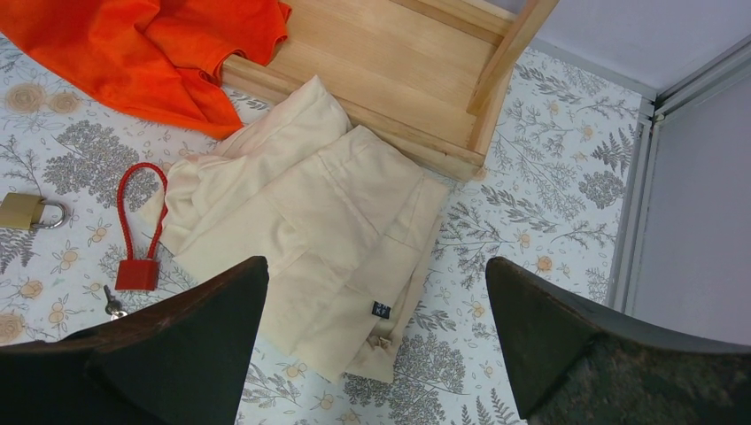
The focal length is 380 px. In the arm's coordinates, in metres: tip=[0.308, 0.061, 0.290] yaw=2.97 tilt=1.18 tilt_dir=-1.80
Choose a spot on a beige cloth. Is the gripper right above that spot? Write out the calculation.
Beige cloth: at (305, 197)
Spot straight below the gripper: (345, 307)
Gap right in the picture ≈ -0.043 m
Gap up in the picture ≈ 0.101 m
Picture right, in the arm's axes = (cos(yaw), sin(yaw)) = (cos(2.97), sin(2.97)) = (-0.985, 0.171)
Picture up, in the arm's axes = (-sin(yaw), cos(yaw)) = (-0.171, -0.985)
Move = gap right × picture right + gap up × picture up = -0.043 × (-0.985, 0.171) + 0.101 × (-0.171, -0.985) = (0.025, -0.107) m
Target = tip + move = (0.308, 0.061) + (0.025, -0.107) = (0.333, -0.046) m
Length of the move = √(0.025² + (-0.107)²) = 0.110 m
Lined up (within 0.02 m)? 0.110 ≥ 0.02, so no
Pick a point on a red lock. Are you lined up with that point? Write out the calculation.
Red lock: at (136, 270)
Spot straight below the gripper: (345, 307)
Gap right in the picture ≈ -0.211 m
Gap up in the picture ≈ 0.034 m
Picture right, in the arm's axes = (cos(yaw), sin(yaw)) = (cos(2.97), sin(2.97)) = (-0.985, 0.171)
Picture up, in the arm's axes = (-sin(yaw), cos(yaw)) = (-0.171, -0.985)
Move = gap right × picture right + gap up × picture up = -0.211 × (-0.985, 0.171) + 0.034 × (-0.171, -0.985) = (0.202, -0.070) m
Target = tip + move = (0.308, 0.061) + (0.202, -0.070) = (0.510, -0.009) m
Length of the move = √(0.202² + (-0.070)²) = 0.214 m
Lined up (within 0.02 m)? 0.214 ≥ 0.02, so no
